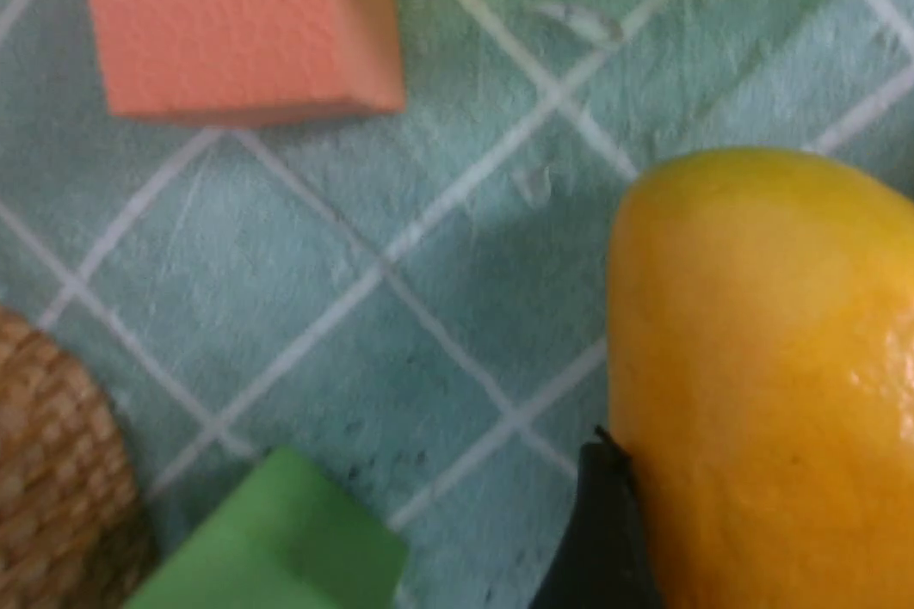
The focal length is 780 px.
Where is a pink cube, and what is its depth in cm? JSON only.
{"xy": [246, 54], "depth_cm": 10.9}
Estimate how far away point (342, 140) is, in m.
0.146
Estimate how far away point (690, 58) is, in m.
0.138
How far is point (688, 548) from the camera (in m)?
0.084
